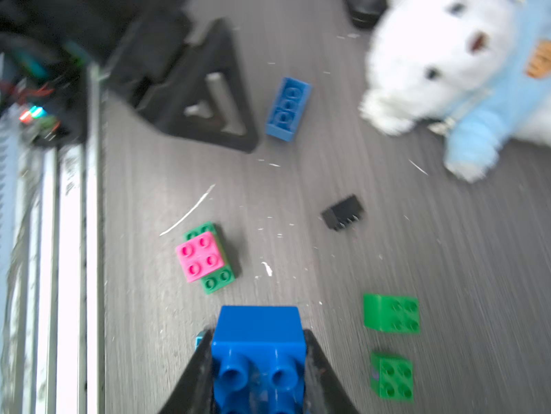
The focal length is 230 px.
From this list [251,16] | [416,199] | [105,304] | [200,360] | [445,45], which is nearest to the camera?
[200,360]

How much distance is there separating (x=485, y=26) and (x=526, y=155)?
0.184 meters

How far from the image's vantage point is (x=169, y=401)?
0.194 feet

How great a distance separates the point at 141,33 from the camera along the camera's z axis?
0.114 m

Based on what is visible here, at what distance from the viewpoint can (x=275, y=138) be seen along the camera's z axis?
0.940ft

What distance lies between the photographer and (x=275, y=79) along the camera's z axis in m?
0.304

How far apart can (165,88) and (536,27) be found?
315mm

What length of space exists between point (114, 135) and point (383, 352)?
385mm

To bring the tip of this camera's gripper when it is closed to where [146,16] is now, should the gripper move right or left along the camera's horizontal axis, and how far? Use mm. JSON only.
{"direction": "left", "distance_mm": 60}

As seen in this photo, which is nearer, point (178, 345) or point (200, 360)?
point (200, 360)

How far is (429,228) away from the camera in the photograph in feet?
0.903

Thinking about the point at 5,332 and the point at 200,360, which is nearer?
the point at 200,360

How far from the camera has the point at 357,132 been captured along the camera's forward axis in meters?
0.295

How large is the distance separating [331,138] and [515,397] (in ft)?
1.027

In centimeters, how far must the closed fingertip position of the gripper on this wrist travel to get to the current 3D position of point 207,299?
17.0

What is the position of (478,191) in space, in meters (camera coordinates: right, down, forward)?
(0.239, -0.017, 0.288)

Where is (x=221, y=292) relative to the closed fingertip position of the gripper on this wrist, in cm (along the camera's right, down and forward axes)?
(-5.4, 3.5, 15.2)

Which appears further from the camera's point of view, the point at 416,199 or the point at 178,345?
the point at 416,199

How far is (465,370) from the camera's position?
247 mm

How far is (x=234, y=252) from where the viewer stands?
0.839 feet

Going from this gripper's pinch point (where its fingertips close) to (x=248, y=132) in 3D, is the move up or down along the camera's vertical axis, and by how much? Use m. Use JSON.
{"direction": "up", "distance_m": 0.104}

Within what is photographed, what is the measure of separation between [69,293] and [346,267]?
0.302 m

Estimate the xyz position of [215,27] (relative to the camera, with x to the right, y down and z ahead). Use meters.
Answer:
(-0.034, -0.093, 0.127)

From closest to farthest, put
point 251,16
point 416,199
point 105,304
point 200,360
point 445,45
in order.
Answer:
point 200,360 < point 445,45 < point 105,304 < point 416,199 < point 251,16

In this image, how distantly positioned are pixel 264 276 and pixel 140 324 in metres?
0.139

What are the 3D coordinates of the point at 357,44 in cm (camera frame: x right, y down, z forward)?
(11.0, -20.5, 32.1)

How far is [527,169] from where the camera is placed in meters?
0.297
